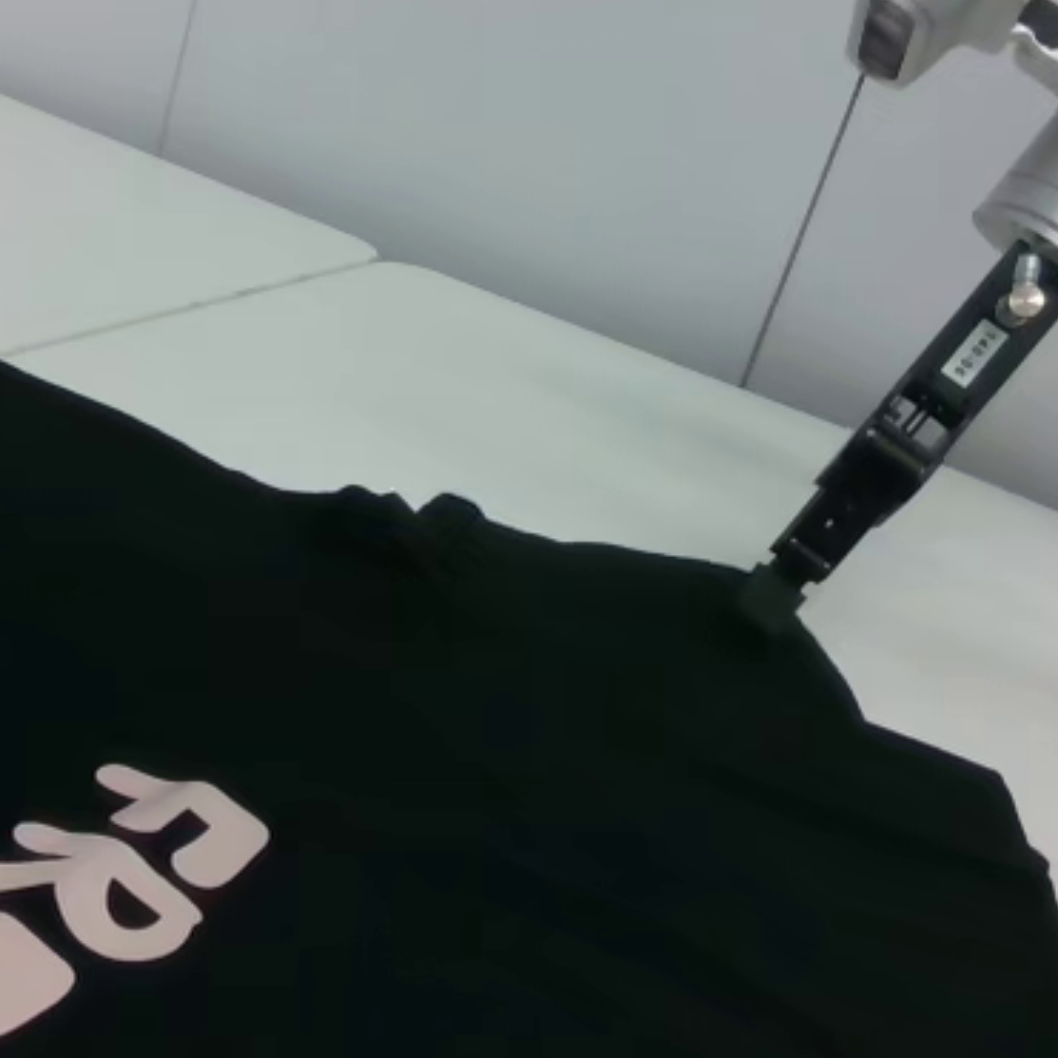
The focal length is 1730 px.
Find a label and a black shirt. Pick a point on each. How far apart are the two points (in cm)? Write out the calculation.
Label: pixel (988, 335), depth ~ 49.7 cm
Black shirt: pixel (434, 814), depth ~ 40.8 cm
Difference in the image plane ~ 20.3 cm
Depth difference = 49.7 - 40.8 = 8.9 cm
Straight-line distance = sqrt(difference in the image plane**2 + depth difference**2) = sqrt(20.3**2 + 8.9**2) = 22.2 cm
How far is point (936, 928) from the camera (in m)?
0.419
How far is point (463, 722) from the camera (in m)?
0.451
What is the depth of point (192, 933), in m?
0.348
